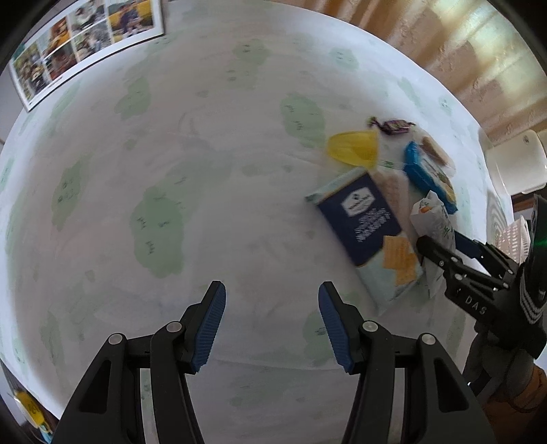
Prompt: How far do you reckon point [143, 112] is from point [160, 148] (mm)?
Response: Roughly 54 mm

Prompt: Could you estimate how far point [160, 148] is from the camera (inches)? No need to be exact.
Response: Roughly 6 in

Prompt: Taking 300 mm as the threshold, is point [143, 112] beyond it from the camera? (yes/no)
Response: No

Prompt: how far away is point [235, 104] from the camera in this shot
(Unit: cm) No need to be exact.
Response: Roughly 17 cm

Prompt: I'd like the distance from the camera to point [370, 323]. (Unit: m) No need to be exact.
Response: Roughly 0.07 m

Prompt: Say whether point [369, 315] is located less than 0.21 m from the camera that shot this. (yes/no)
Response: Yes

